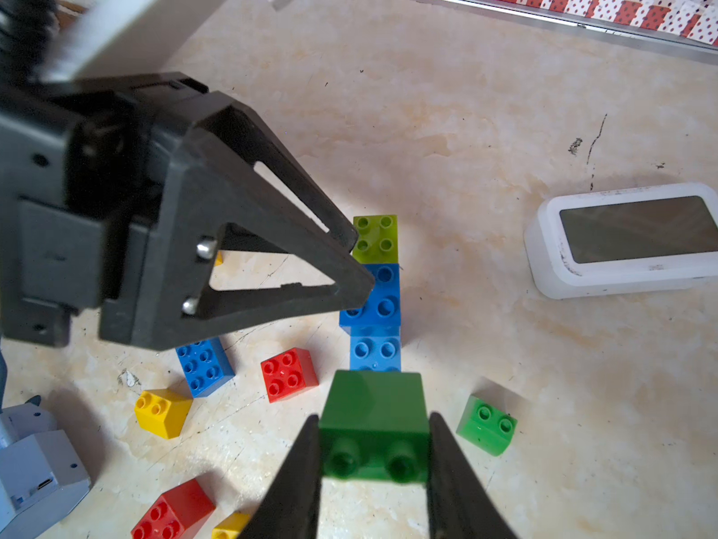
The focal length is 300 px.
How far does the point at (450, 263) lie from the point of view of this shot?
29.4 cm.
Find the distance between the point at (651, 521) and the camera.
21.6 cm.
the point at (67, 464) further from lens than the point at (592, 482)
Yes.
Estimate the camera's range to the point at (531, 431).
24.3 cm.
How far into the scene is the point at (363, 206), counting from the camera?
32.6 cm.
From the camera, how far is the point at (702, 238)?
22.2 cm.
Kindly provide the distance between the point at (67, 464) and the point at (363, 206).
34.0 cm.
